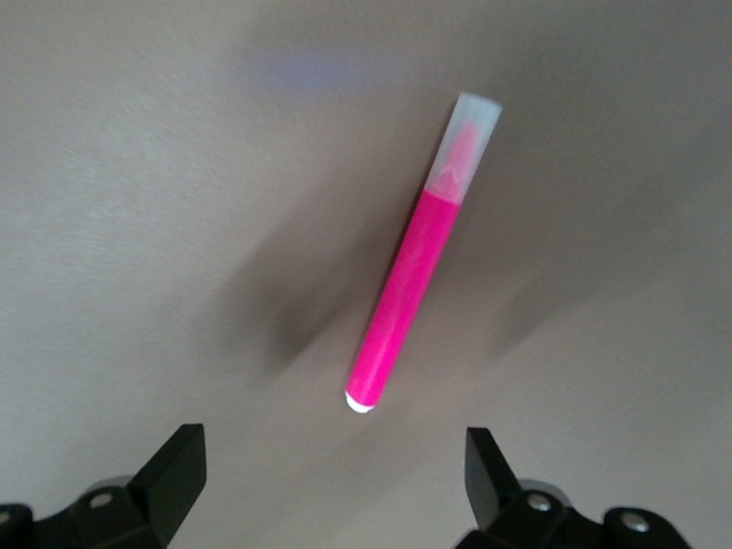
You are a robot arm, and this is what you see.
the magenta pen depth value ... 169 millimetres.
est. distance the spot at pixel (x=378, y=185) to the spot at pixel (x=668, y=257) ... 127 millimetres.
